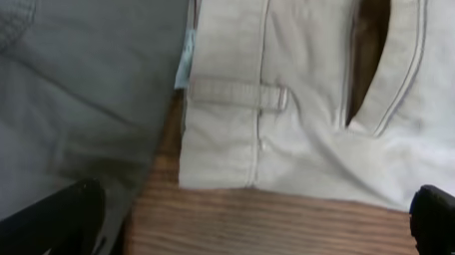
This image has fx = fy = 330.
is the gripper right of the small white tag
Yes
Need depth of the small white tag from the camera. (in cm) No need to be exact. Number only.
19
